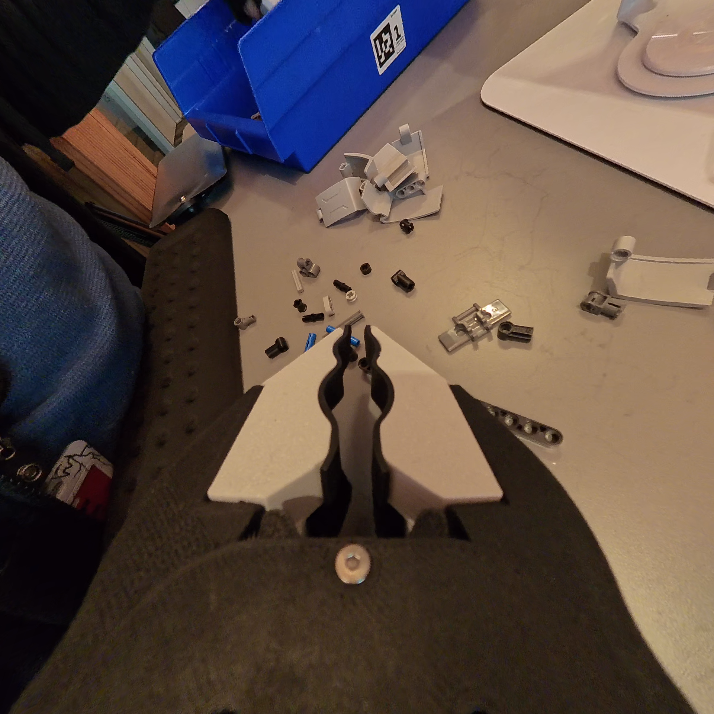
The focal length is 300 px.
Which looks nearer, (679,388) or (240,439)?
(240,439)

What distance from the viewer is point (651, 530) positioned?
10.8 cm

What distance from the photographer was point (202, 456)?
71 mm

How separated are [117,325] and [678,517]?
315 mm

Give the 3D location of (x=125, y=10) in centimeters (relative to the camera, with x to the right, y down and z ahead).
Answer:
(-21.5, -32.1, 27.8)

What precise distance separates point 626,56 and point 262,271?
0.942 feet

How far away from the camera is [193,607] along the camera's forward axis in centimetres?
4.4

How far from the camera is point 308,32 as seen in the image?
0.230 metres

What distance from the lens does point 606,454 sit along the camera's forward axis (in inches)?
4.77

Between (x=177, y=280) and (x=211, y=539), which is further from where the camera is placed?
(x=177, y=280)

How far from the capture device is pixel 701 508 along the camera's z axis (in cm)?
10.5

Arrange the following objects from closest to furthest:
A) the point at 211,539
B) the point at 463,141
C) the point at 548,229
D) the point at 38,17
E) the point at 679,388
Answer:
the point at 211,539
the point at 679,388
the point at 548,229
the point at 463,141
the point at 38,17

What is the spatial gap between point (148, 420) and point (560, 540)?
0.236 metres

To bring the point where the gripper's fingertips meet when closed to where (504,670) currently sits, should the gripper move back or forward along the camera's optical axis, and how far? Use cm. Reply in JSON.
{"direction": "back", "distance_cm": 11.3}

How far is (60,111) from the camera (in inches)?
12.15

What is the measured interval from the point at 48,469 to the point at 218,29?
46.3cm

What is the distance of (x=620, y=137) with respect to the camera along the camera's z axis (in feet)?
0.570

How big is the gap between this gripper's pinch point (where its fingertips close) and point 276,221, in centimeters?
19.1

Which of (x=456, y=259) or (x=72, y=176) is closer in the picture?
(x=456, y=259)

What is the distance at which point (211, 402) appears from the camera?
7.74 inches

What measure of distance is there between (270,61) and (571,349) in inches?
11.20

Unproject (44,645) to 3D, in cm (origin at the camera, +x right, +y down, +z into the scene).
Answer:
(-15.0, 13.8, 14.4)

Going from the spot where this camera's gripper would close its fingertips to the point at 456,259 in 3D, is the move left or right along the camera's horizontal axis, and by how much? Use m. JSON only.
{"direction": "right", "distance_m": 0.062}

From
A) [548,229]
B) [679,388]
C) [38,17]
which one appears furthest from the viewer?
[38,17]

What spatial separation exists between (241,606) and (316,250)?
0.236m

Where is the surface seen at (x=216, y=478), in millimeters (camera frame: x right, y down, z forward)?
(-31, 27, 67)

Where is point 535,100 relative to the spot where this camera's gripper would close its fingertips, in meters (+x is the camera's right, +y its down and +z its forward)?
(0.126, -0.168, 0.060)
